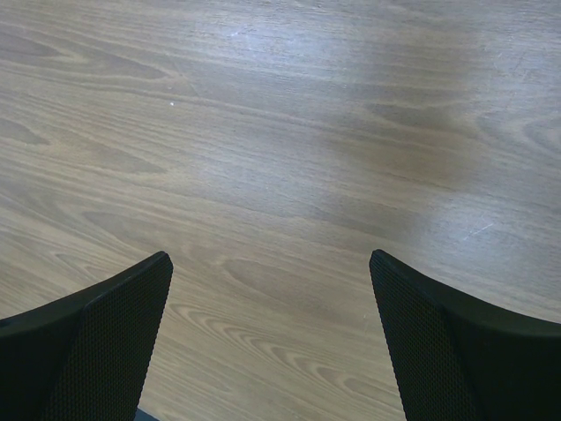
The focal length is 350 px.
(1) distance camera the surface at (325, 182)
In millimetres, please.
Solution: about 226 millimetres
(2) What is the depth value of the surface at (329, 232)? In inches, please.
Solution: about 9.3 inches
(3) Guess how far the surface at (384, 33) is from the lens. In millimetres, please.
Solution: about 184 millimetres
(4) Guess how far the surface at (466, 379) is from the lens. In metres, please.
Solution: about 0.073 metres
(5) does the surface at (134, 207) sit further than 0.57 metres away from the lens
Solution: no
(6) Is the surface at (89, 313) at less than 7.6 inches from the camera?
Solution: yes
